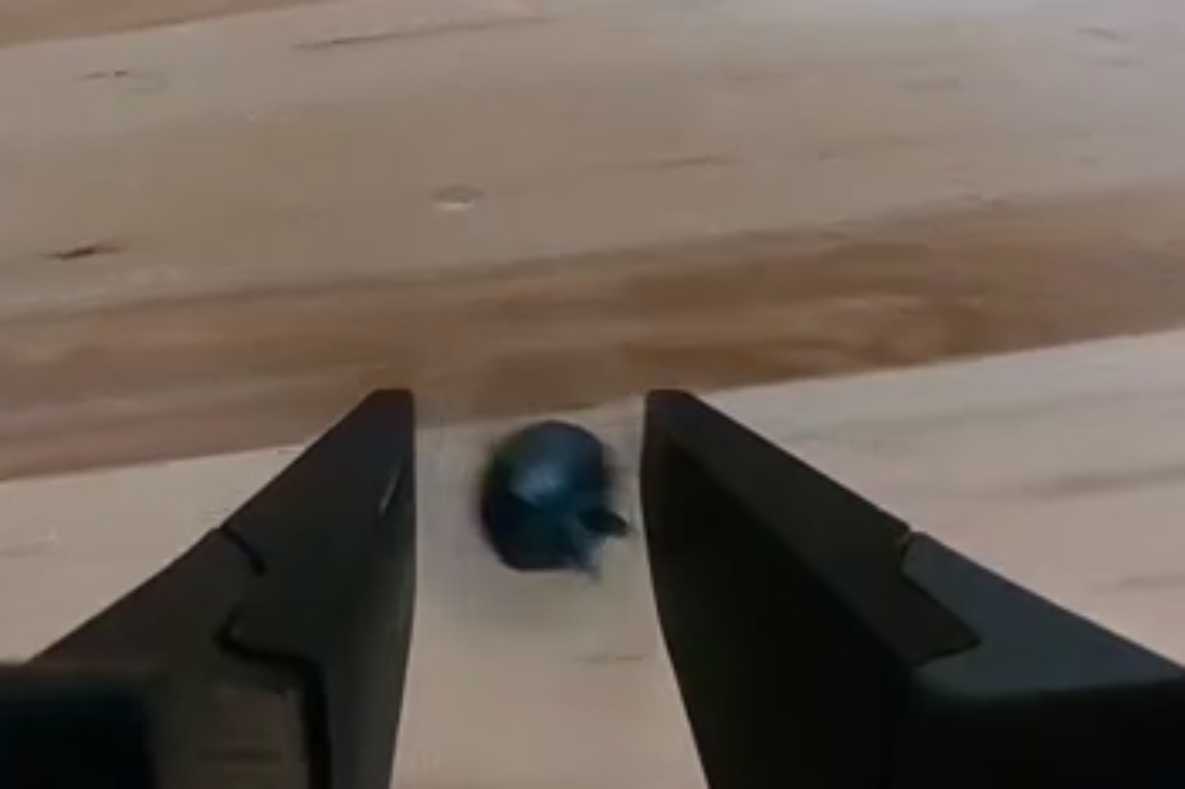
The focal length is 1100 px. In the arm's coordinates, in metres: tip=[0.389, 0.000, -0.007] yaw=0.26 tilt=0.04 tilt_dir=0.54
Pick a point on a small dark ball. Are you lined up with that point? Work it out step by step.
Small dark ball: at (550, 519)
Where the gripper would land: (545, 433)
Offset right in the image ≈ 0.001 m
Offset up in the image ≈ -0.009 m
Image right, in the arm's axes = (cos(yaw), sin(yaw)) = (cos(0.26), sin(0.26)) = (0.966, 0.257)
Image up, in the arm's axes = (-sin(yaw), cos(yaw)) = (-0.257, 0.966)
Move = offset right * image right + offset up * image up = 0.001 * (0.966, 0.257) + (-0.009) * (-0.257, 0.966) = (0.003, -0.008) m
New position = tip + move = (0.389, 0.000) + (0.003, -0.008) = (0.392, -0.008) m
Distance to move = sqrt(0.003^2 + (-0.008)^2) = 0.009 m
Lined up (within 0.02 m)? 0.009 < 0.02, so yes
